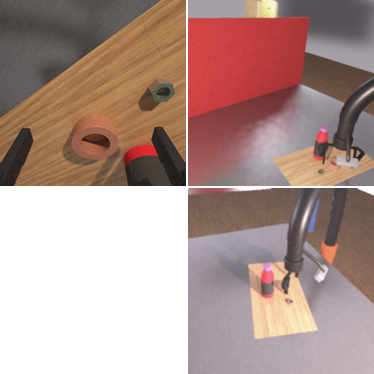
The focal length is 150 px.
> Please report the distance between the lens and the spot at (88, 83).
5.8 inches.
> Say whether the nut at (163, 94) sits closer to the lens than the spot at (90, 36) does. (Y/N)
N.
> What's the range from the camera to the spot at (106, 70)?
5.5 inches.
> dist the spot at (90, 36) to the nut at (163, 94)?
3.4 inches.
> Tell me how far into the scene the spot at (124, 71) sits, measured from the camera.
5.5 inches.
